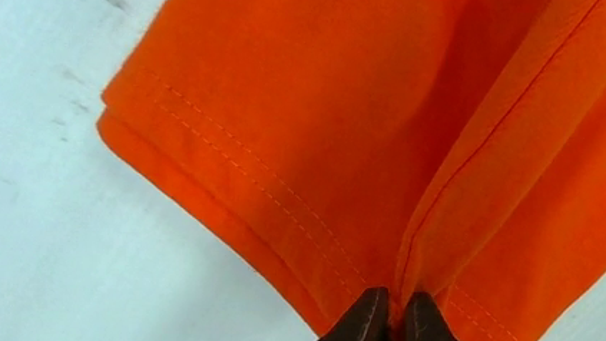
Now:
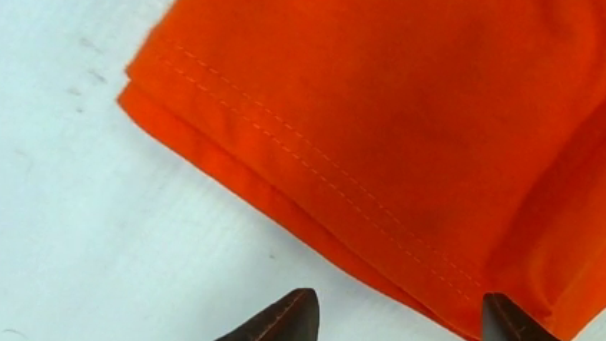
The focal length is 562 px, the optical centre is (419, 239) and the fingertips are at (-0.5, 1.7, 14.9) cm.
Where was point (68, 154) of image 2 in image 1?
[53, 180]
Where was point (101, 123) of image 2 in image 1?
[83, 151]
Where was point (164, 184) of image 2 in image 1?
[134, 206]
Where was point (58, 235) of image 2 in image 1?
[41, 259]
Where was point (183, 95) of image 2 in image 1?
[149, 117]
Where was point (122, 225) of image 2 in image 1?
[99, 247]
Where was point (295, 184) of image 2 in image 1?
[253, 203]
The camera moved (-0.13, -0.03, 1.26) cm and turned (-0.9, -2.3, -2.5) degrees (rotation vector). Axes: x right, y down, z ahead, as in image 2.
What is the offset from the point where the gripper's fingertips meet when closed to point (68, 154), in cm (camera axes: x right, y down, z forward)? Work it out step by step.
In image 1: (53, 180)
Lens distortion: small
With the camera's turn undone = (53, 180) rotated by (0.9, 2.3, 2.5) degrees = (87, 158)
Shift in x = 87 - 68 = 19 px
Pixels from centre = 87 - 419 = -332 px
Depth = (focal length * move right - pixels from centre * move ahead) / shift = (562 * (-0.13) - (-332) * 1.26) / 19 = (-73.06 - (-418.32)) / 19 = 345.26 / 19 = 18.2 cm
Right of the camera ~ -11.6 cm
Down from the camera ~ -2.8 cm
Offset = (right, down, depth) - fingertips = (-11.6, -2.8, 18.2) - (-0.5, 1.7, 14.9) = (-11.1, -4.5, 3.3) cm
Between the fingers? no
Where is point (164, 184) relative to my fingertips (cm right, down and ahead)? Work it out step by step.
In image 1: (134, 206)
Lens distortion: small
With the camera's turn undone = (134, 206) rotated by (0.9, 2.3, 2.5) degrees = (163, 186)
Shift in y = 186 - 184 = 2 px, too small to triangulate
Depth by eye ~ 19.3 cm
Right of the camera = (x - centre x) * depth / focal length = (164 - 419) * 19.3 / 562 = -8.8 cm
Down from the camera = (y - centre y) * depth / focal length = (184 - 239) * 19.3 / 562 = -1.9 cm
Offset = (right, down, depth) - fingertips = (-8.8, -1.9, 19.3) - (-0.5, 1.7, 14.9) = (-8.3, -3.6, 4.4) cm
Between the fingers? no
